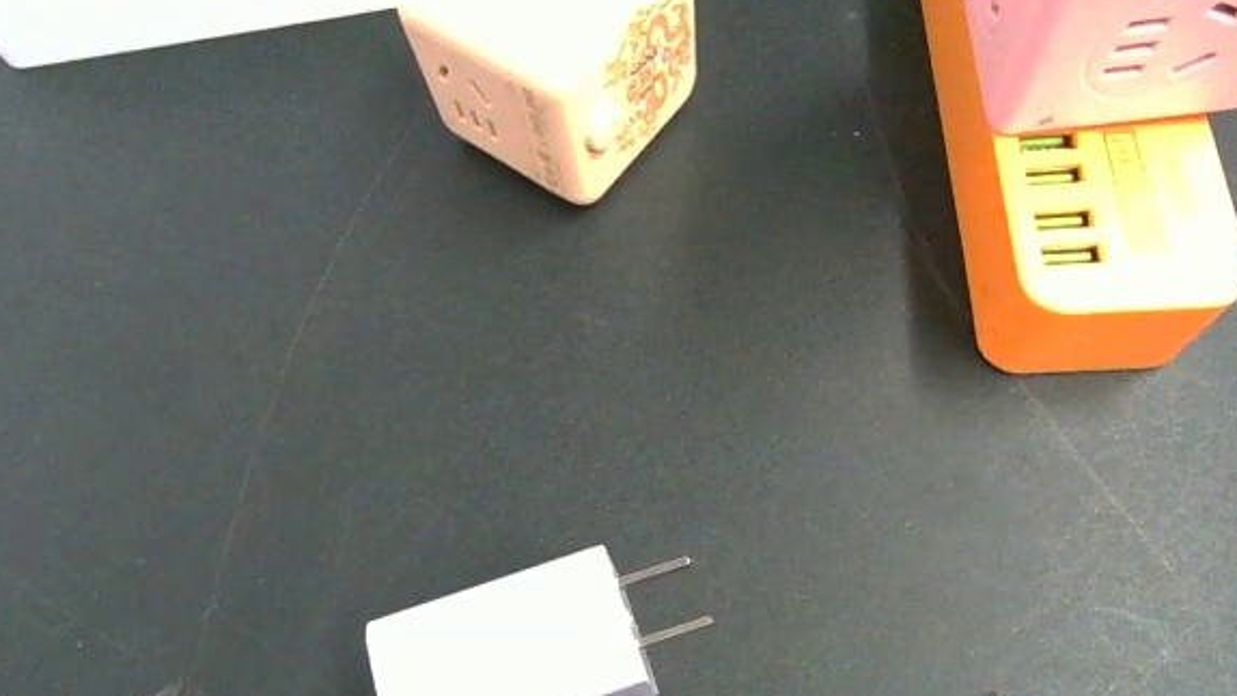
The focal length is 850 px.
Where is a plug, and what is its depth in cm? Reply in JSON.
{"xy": [550, 42], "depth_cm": 20.0}
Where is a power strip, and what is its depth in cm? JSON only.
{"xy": [1102, 238], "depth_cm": 18.9}
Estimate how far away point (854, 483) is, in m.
0.211
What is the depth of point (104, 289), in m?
0.266
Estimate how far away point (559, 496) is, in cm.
22.1
